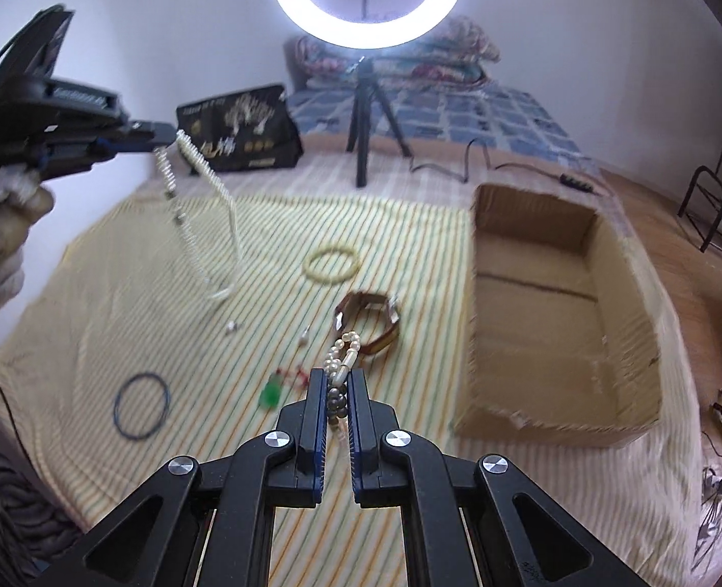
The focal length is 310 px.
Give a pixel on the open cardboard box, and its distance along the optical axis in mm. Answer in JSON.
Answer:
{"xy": [547, 315], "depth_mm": 268}

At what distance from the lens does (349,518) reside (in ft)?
0.563

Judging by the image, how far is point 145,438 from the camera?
0.203 metres

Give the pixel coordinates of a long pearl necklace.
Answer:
[201,203]

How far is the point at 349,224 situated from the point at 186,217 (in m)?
0.256

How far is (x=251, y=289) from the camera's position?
0.313 meters

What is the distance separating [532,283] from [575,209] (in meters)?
0.115

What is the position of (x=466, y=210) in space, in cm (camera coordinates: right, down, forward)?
(14.1, -10.9, 39.1)

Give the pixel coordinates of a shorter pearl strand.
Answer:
[343, 353]

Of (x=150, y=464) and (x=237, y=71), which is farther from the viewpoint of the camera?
(x=237, y=71)

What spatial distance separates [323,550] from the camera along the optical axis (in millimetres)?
156

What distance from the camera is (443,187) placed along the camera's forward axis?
1.432ft

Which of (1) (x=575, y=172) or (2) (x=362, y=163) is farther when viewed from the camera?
(1) (x=575, y=172)

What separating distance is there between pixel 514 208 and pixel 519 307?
0.123m

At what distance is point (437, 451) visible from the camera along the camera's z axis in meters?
0.074

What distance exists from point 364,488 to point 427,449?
0.79 inches

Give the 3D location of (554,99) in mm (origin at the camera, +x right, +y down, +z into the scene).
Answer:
(1017, -988, 1160)

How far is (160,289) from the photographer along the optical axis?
31.8 cm

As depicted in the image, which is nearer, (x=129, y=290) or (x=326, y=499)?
(x=326, y=499)

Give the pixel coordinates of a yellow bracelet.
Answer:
(333, 262)

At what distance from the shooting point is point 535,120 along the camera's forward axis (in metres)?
0.807
